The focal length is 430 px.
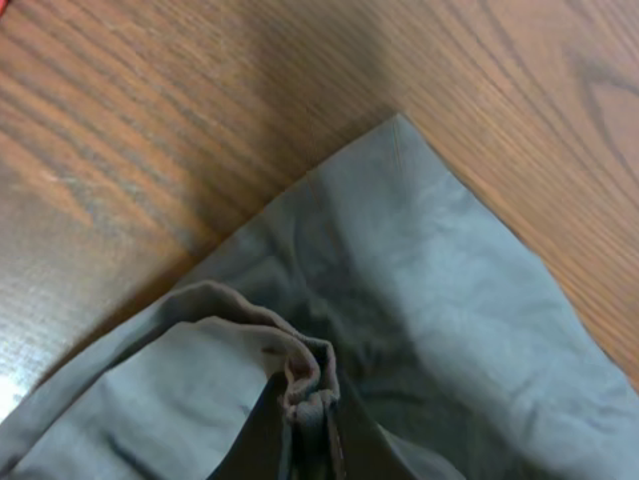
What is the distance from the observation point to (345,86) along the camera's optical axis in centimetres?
22.9

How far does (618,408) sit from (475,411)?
120 mm

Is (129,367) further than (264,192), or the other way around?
(264,192)

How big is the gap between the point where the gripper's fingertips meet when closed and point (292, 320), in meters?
0.120

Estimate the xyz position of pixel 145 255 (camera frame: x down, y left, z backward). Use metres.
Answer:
(0.007, 0.077, -0.190)

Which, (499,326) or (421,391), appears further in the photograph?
(499,326)

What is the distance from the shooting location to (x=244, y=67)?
8.20 inches

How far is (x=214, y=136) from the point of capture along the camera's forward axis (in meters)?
0.202

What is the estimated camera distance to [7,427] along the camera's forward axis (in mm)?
167

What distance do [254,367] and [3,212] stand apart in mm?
122

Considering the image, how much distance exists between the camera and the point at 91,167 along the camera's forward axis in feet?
0.598

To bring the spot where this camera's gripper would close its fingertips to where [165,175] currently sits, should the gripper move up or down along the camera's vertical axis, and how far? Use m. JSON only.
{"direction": "up", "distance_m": 0.063}

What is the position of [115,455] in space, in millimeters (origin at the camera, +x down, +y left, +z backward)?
(92, 87, -181)

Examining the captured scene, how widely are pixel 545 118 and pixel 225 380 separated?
0.828ft

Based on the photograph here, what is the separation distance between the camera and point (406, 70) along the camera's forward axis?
0.243 metres

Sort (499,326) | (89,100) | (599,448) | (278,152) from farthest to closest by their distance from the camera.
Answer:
(599,448) → (499,326) → (278,152) → (89,100)

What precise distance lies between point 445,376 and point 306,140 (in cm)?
15.4

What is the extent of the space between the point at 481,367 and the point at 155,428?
18.3cm

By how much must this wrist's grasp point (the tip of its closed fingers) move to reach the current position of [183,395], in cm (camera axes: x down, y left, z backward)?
(3.5, 5.7, -9.4)

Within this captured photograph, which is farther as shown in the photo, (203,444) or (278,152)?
(278,152)

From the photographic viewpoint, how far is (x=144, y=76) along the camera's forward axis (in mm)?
191

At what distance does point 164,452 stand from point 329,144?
16.5cm

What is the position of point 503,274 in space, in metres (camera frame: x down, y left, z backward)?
(0.021, -0.111, -0.264)

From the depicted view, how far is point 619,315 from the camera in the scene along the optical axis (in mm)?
306

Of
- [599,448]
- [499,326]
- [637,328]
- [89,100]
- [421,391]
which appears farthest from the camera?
[637,328]

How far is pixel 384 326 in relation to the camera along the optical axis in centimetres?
23.5

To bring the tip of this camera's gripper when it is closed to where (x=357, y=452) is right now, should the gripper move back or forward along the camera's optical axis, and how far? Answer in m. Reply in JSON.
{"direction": "back", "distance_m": 0.036}
